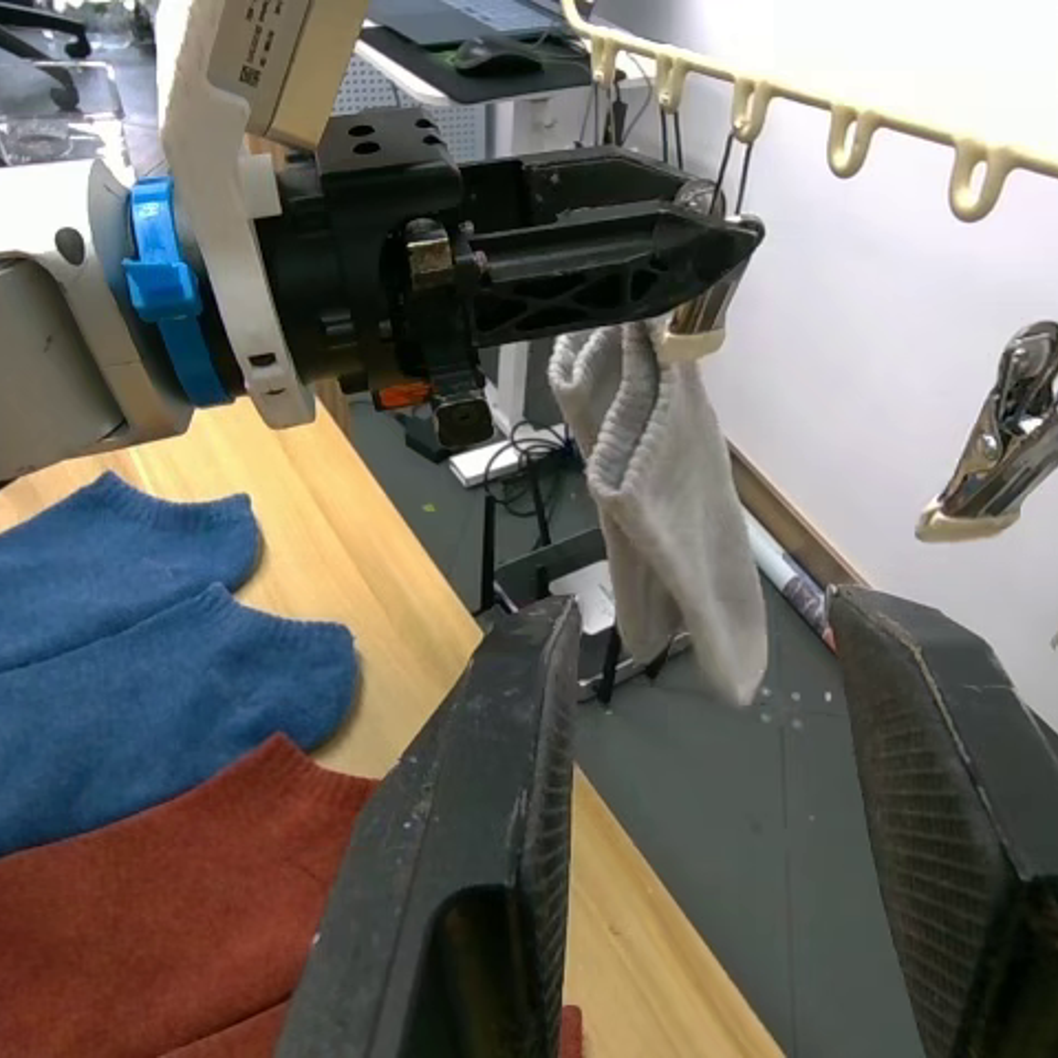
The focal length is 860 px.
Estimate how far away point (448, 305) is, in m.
0.195
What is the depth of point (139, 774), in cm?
32.0
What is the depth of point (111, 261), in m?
0.176
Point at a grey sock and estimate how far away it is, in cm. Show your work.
Pixel: (662, 523)
Opposite edges: (602, 534), (736, 497)
Apparent size = sqrt((736 - 602)^2 + (534 - 497)^2) = 139 px
Real size ≈ 5.4 cm
Distance = focal length * real size / apparent size = 860 * 5.4 / 139 = 33.4 cm
